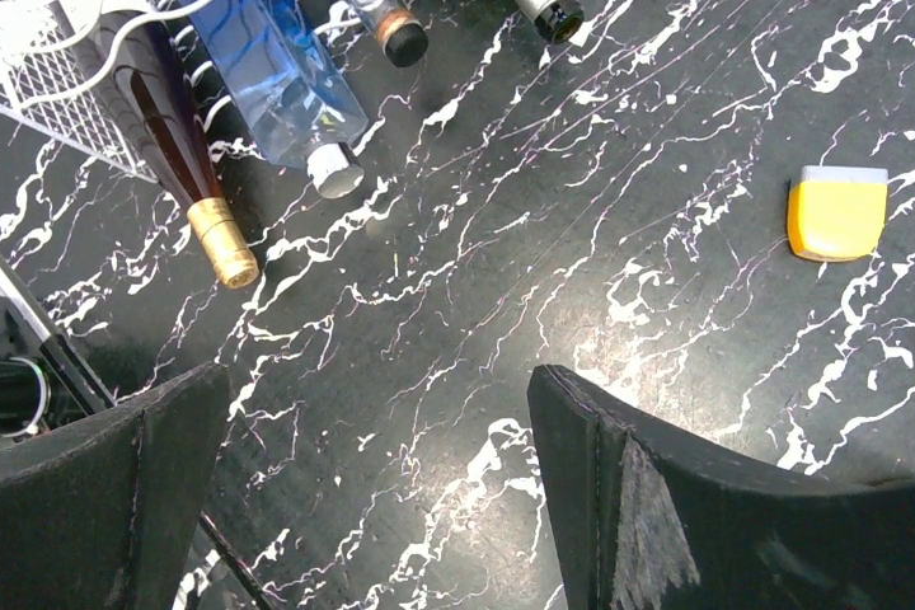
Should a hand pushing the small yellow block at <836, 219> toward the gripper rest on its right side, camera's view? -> yes
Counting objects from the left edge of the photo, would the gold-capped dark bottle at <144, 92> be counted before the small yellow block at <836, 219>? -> yes
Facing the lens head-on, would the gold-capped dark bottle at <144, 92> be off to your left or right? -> right
